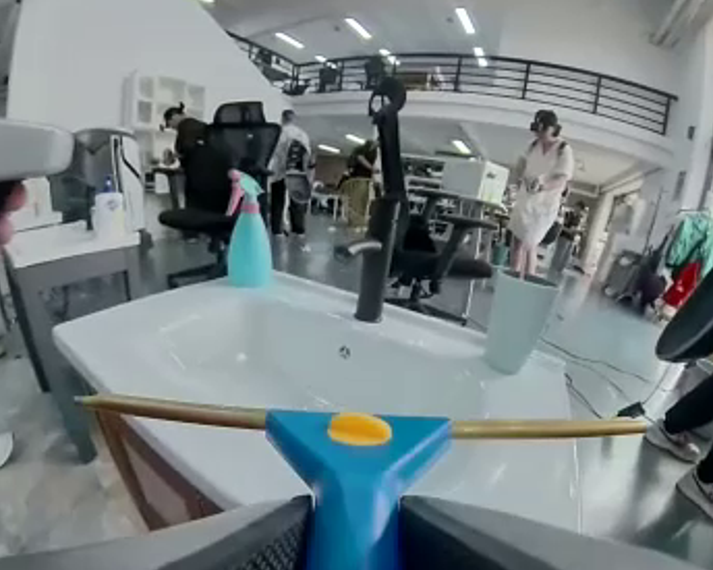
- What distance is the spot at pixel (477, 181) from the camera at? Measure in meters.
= 2.013
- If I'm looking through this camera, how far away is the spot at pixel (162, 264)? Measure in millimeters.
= 2474
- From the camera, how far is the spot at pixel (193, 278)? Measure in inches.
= 77.8
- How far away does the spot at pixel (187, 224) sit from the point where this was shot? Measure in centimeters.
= 154.2
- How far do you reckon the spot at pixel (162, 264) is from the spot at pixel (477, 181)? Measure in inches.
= 99.7
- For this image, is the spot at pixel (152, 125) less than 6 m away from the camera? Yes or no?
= Yes.
